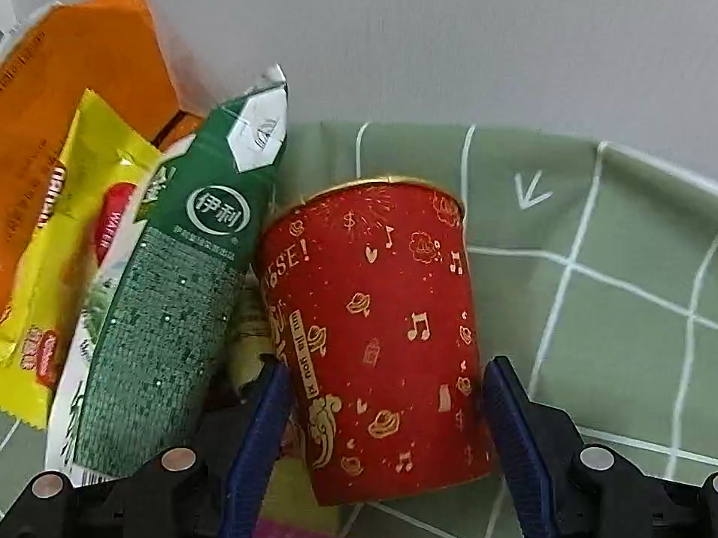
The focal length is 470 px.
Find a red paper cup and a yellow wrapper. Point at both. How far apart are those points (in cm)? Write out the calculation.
Red paper cup: at (378, 336), depth ≈ 11.0 cm
Yellow wrapper: at (62, 253), depth ≈ 13.0 cm
Difference in the image plane ≈ 10.8 cm
Depth difference = 13.0 - 11.0 = 2.0 cm
Total distance = √(difference in the image plane² + depth difference²) = √(10.8² + 2.0²) = 11.0 cm
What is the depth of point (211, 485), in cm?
7.2
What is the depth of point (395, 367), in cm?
10.8
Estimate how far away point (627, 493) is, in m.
0.06
